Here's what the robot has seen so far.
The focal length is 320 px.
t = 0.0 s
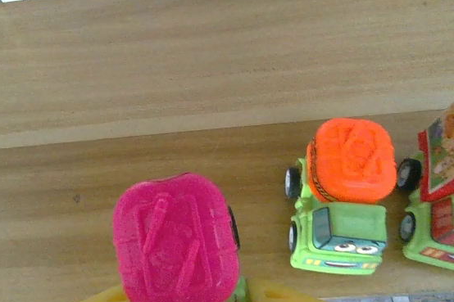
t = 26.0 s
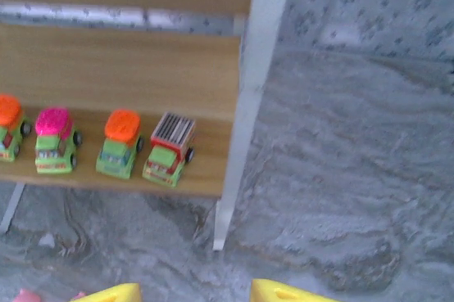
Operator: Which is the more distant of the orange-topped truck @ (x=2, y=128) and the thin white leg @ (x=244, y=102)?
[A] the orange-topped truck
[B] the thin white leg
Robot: A
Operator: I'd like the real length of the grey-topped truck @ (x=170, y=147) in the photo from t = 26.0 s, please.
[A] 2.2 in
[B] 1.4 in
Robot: A
